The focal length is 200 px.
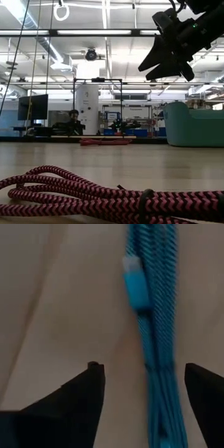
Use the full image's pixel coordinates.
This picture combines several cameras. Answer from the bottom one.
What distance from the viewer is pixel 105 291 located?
0.405ft

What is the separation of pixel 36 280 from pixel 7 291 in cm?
1.7

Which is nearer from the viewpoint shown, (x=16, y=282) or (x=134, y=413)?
(x=16, y=282)

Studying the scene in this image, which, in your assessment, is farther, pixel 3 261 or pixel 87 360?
pixel 87 360

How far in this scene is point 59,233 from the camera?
0.111 m

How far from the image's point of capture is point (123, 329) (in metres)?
0.132

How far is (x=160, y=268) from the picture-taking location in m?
0.120

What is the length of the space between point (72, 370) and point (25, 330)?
39 millimetres

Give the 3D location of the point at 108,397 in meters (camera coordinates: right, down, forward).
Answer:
(-0.002, 0.045, 0.147)

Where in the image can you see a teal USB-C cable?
(148, 317)

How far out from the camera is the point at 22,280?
0.382ft

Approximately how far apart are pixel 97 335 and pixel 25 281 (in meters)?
0.051

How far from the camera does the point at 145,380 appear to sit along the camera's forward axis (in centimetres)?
14.6

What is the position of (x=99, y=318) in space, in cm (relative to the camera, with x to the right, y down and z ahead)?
(-0.8, -1.1, 12.8)

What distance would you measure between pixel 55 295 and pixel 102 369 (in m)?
0.052

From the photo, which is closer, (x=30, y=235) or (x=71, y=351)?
(x=30, y=235)

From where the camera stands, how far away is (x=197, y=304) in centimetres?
13.1

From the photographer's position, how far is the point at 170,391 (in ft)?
0.477
